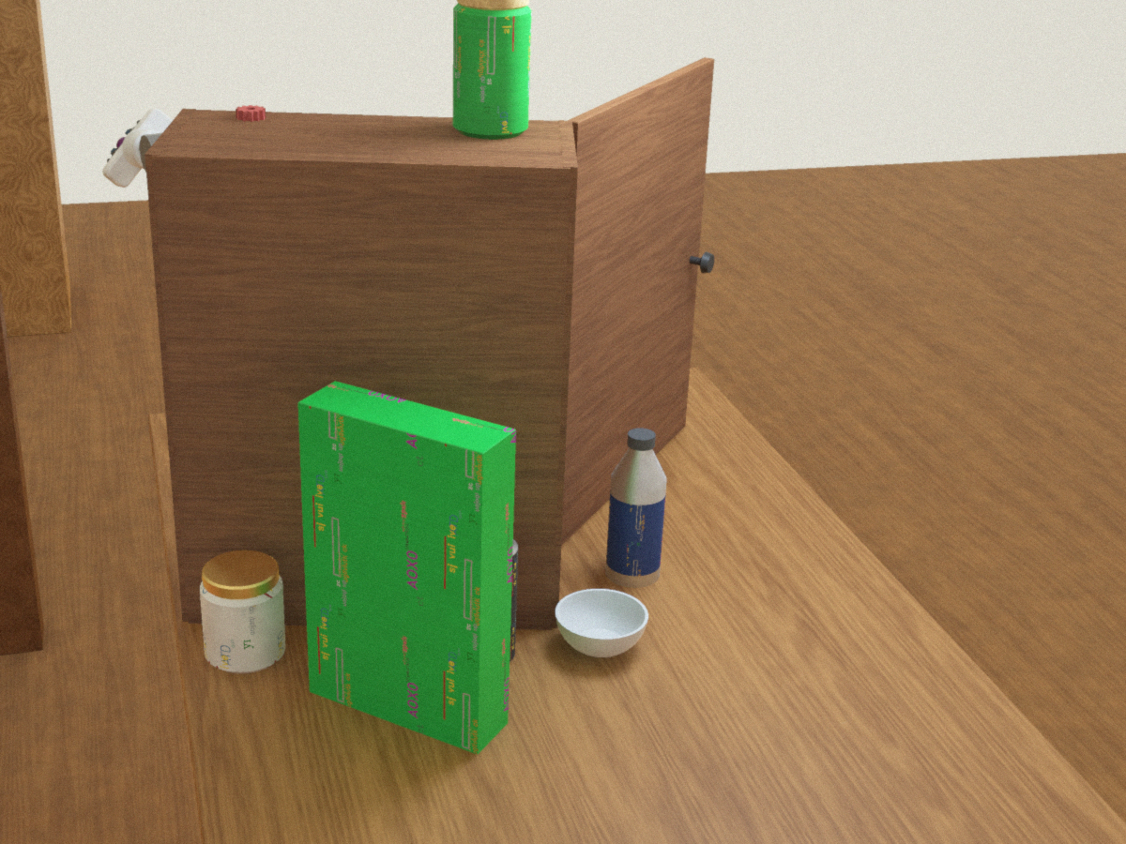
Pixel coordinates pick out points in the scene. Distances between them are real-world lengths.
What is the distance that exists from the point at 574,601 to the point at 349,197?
491 mm

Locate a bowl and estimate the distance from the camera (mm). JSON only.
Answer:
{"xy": [601, 621], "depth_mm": 1616}

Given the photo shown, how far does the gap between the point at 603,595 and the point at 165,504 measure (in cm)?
56.7

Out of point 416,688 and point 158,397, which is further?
point 158,397

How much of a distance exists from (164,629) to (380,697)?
1.933 meters

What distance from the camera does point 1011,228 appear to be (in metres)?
6.052

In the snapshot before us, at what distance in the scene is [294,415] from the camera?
1.500 meters

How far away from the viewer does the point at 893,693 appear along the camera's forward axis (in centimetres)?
153.4

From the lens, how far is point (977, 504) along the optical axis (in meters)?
3.911

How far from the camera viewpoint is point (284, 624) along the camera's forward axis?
160.3cm

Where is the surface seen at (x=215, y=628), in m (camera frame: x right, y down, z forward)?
(-0.341, 0.203, 1.499)

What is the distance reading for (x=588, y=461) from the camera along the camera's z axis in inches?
70.45

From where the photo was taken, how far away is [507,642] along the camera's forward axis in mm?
1418

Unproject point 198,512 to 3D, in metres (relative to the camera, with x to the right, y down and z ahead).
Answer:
(-0.368, 0.091, 1.544)

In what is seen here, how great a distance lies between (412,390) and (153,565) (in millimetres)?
2176

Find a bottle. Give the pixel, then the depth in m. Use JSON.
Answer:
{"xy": [636, 514], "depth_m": 1.659}

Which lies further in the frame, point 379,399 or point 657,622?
point 657,622

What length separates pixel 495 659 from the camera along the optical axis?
1405mm
